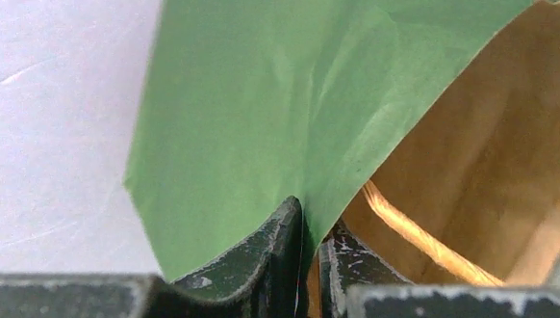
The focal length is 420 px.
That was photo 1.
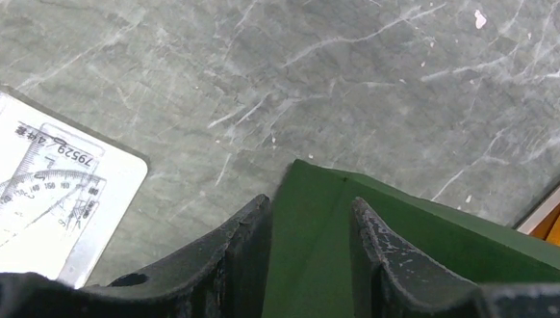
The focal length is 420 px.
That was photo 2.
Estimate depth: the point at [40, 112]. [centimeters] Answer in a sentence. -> The estimated depth of the point at [40, 112] from the camera is 21.9 cm.
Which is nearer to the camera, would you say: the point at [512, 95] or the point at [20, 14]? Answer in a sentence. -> Of the point at [512, 95] and the point at [20, 14], nearest the camera position is the point at [20, 14].
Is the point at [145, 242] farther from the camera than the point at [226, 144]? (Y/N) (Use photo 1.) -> Y
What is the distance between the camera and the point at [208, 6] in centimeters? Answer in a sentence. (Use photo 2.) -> The camera's distance to the point at [208, 6] comes out to 23.6 cm.
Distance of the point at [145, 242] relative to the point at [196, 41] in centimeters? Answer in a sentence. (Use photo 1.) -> The real-world distance between the point at [196, 41] and the point at [145, 242] is approximately 25.1 cm.
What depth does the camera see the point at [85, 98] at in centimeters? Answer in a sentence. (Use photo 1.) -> The z-distance from the camera to the point at [85, 98] is 39.9 cm.
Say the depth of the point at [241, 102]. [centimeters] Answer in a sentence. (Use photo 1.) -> The camera's distance to the point at [241, 102] comes out to 23.3 cm.
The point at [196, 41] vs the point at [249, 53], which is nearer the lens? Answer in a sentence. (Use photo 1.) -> For the point at [196, 41] versus the point at [249, 53], closer to the camera is the point at [249, 53].
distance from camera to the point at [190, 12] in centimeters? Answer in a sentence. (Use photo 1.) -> The point at [190, 12] appears at a camera distance of 28.2 cm.
